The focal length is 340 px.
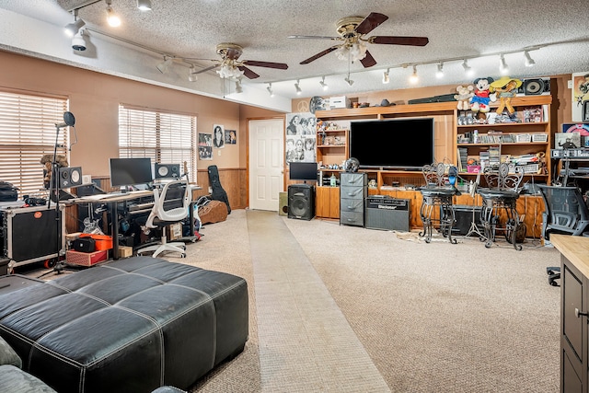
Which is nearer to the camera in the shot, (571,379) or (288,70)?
(571,379)

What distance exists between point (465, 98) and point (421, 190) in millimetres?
1870

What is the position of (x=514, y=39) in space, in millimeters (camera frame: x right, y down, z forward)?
(2451, -1750, 3820)

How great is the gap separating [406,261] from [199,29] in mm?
3442

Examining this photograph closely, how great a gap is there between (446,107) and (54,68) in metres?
5.77

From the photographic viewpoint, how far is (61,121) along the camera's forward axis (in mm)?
4410

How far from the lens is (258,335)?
2385 millimetres

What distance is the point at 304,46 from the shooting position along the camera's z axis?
4.07 meters

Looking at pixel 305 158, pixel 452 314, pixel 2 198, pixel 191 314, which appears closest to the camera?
pixel 191 314

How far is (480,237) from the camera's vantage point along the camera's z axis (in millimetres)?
5223

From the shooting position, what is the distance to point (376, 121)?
632 cm

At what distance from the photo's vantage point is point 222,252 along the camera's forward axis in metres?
4.50

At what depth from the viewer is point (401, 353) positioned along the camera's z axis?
2129 mm

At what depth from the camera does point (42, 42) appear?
327 centimetres

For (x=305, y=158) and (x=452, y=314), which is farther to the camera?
(x=305, y=158)

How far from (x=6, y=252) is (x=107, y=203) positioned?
118 cm

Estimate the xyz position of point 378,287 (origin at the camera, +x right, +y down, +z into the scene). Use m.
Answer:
(0.79, 0.86, 3.24)

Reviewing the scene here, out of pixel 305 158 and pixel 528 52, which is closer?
pixel 528 52

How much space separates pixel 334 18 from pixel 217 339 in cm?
296

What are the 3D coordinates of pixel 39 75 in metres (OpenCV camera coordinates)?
(-3.07, -1.46, 4.13)

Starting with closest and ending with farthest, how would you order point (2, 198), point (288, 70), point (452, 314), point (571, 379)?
point (571, 379) → point (452, 314) → point (2, 198) → point (288, 70)

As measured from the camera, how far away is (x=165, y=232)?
4.80m

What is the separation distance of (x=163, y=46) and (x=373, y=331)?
3809 mm
